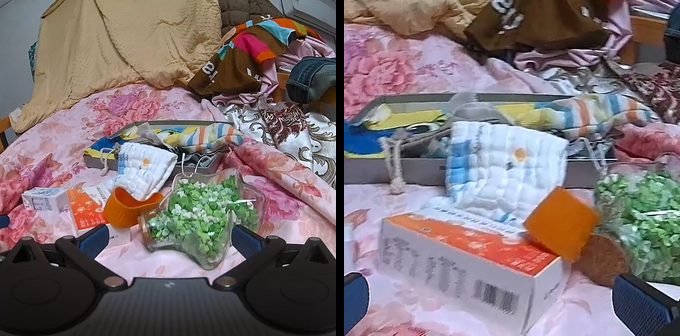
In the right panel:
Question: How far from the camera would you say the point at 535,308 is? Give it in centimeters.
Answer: around 23.1 cm

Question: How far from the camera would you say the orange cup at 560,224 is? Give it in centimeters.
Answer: around 25.8 cm

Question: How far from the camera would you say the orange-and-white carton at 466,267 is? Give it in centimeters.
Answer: around 23.5 cm

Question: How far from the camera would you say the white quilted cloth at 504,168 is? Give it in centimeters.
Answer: around 36.7 cm

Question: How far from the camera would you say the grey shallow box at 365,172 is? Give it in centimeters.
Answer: around 40.7 cm

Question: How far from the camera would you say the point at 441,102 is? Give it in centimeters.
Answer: around 62.9 cm

